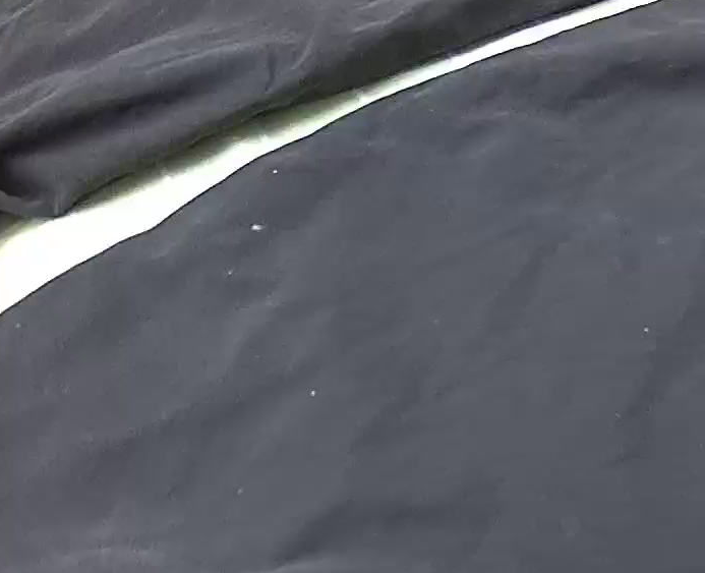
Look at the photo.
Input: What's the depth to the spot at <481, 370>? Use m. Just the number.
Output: 0.186
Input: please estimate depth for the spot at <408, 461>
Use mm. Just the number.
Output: 175
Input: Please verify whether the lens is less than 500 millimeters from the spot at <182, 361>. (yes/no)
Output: yes
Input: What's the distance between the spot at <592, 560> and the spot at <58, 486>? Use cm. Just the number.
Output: 14.1
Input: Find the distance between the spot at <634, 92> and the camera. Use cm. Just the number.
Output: 23.8
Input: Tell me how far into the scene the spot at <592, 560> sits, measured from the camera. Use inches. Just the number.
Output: 5.9
